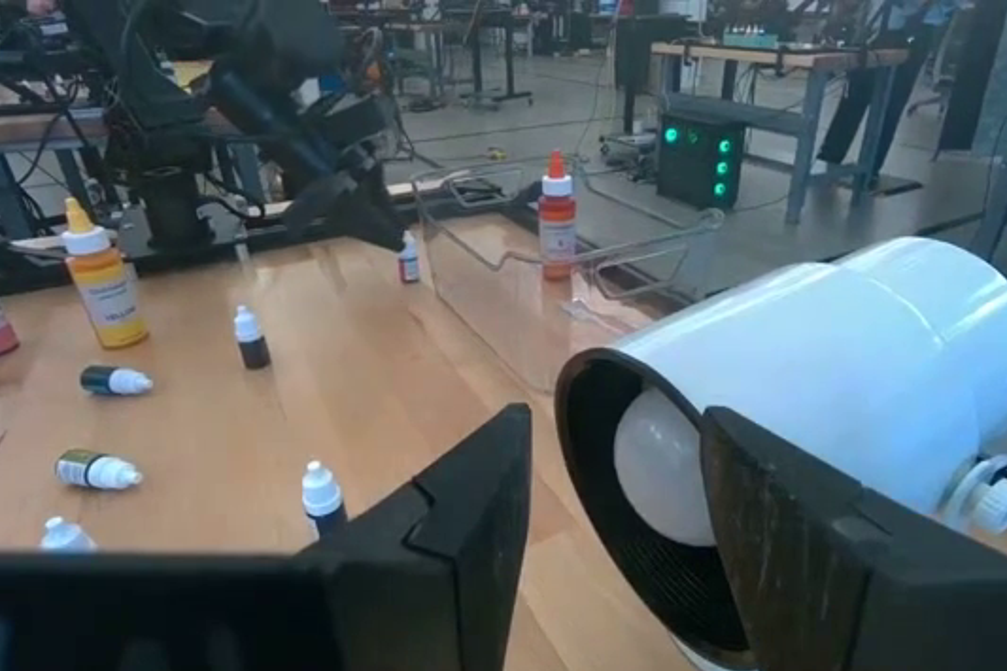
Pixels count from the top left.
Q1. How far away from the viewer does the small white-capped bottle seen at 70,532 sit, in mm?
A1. Roughly 260 millimetres from the viewpoint.

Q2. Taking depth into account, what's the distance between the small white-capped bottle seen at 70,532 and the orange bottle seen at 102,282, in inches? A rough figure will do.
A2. About 11 inches, straight-line.

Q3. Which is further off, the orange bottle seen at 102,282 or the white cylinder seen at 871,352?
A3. Looks like the orange bottle.

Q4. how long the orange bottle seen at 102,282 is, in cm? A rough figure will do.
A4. Approximately 12 centimetres.

